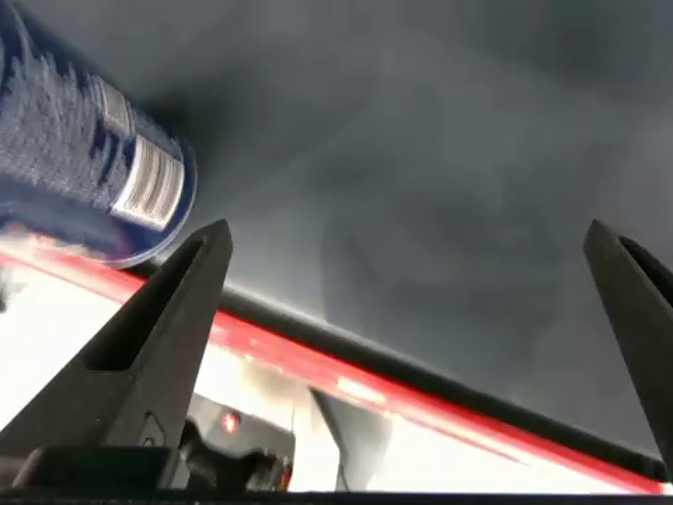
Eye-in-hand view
Question: How far is point <272, 344> from where the picture was taken?
[A] 34.7 centimetres
[B] 18.4 centimetres
Answer: B

Question: Tell me which of point <391, 84> and point <37, 34> sits nearer to the lens.
[A] point <37, 34>
[B] point <391, 84>
Answer: A

Question: Point <382, 169> is further than point <143, 411> by how much?
[A] 10.9 centimetres
[B] 15.6 centimetres
Answer: A

